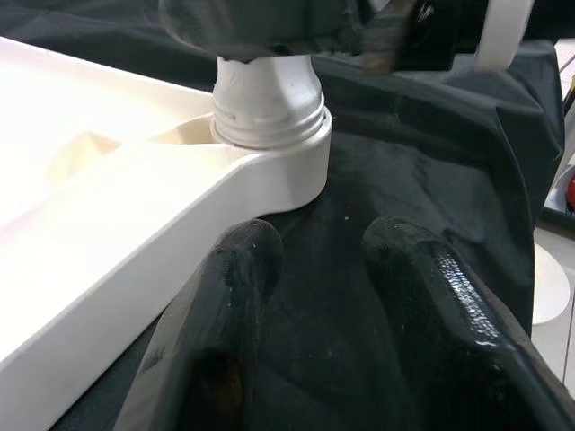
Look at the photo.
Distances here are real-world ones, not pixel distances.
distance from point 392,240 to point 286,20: 66 millimeters
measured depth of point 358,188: 173 millimeters
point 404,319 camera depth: 75 millimeters
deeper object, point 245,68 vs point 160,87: point 160,87
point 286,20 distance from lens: 98 millimeters
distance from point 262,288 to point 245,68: 87 millimeters
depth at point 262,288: 82 millimeters
